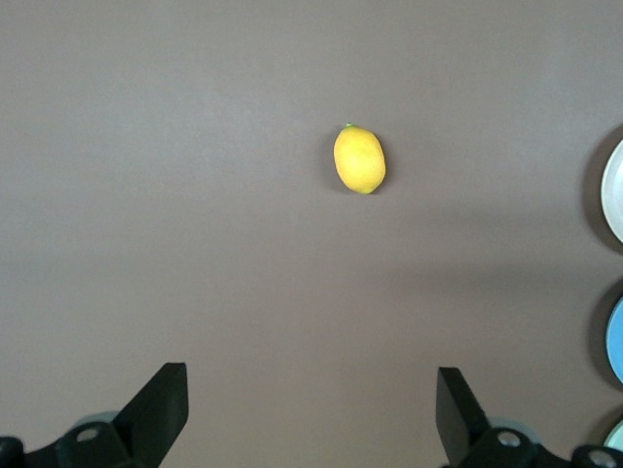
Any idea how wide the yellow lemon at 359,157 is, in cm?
6.0 cm

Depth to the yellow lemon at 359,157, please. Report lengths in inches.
20.6 in

